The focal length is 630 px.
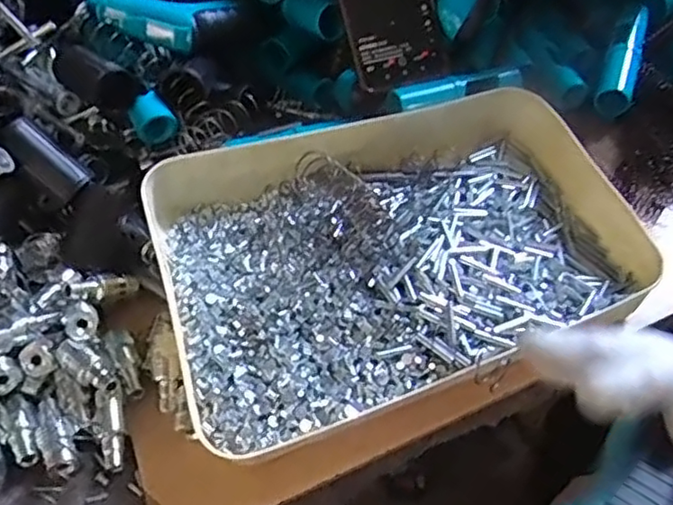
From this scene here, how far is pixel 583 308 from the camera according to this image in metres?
0.403

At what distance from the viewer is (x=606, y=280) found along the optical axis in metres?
0.437

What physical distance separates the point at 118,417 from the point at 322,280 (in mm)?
158

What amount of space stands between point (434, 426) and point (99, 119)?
33.6cm

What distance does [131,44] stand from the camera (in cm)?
48.1

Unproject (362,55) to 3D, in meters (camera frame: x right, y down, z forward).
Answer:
(0.021, -0.155, 0.495)

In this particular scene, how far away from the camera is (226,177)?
482 millimetres

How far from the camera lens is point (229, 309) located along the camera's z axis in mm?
415

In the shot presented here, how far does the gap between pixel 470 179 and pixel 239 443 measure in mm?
281

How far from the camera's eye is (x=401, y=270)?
16.13 inches

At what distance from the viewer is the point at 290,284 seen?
433mm

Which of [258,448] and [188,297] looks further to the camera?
[188,297]

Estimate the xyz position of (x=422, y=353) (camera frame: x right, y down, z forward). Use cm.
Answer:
(5.3, 6.2, 38.2)

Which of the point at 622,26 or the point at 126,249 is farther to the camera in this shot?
the point at 622,26

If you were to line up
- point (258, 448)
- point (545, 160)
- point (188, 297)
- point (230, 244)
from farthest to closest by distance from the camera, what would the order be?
point (545, 160)
point (230, 244)
point (188, 297)
point (258, 448)

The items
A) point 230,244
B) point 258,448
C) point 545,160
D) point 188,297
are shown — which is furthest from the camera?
point 545,160

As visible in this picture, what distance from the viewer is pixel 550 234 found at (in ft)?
1.569

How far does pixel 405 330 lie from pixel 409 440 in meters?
0.071

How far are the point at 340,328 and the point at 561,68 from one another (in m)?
0.332

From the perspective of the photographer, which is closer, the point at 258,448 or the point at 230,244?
the point at 258,448

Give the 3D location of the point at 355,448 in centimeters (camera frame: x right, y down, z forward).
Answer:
(1.2, 12.6, 39.9)

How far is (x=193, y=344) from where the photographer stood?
15.49 inches

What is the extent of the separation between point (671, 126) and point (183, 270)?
1.361 feet
